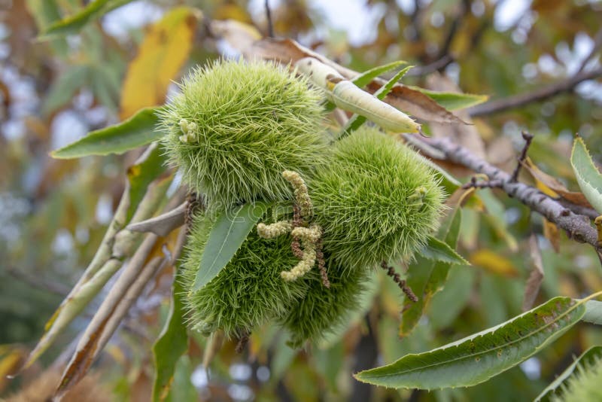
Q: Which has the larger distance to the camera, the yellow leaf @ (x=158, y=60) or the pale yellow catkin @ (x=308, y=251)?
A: From the camera's viewpoint, the farther of the yellow leaf @ (x=158, y=60) and the pale yellow catkin @ (x=308, y=251) is the yellow leaf.
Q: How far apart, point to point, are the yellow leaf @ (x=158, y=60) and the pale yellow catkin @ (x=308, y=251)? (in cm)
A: Taking depth into account, the yellow leaf @ (x=158, y=60) and the pale yellow catkin @ (x=308, y=251) are 25.6 centimeters apart.
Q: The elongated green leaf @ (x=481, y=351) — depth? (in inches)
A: Seen from the camera, the elongated green leaf @ (x=481, y=351) lies at a depth of 12.2 inches.
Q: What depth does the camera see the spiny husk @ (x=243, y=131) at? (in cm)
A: The spiny husk @ (x=243, y=131) appears at a camera distance of 31.7 centimeters.
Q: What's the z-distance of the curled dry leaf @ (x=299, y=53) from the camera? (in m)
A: The camera sees the curled dry leaf @ (x=299, y=53) at a depth of 0.387 meters.
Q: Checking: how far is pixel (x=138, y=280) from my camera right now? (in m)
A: Measured from the camera, pixel (x=138, y=280) is 0.379 meters away.
